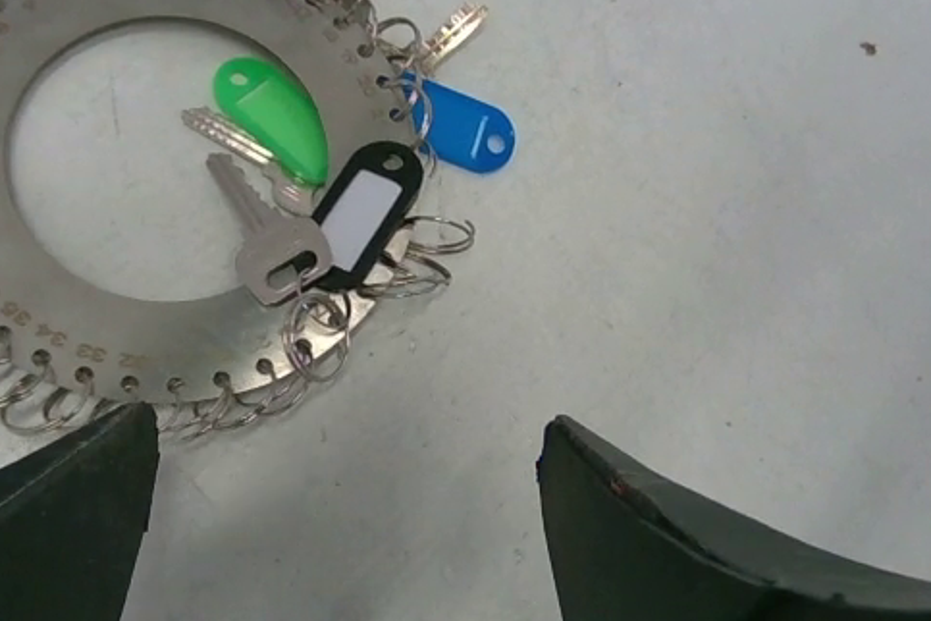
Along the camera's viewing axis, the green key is 0.224 m out.
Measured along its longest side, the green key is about 0.042 m.
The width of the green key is 0.021 m.
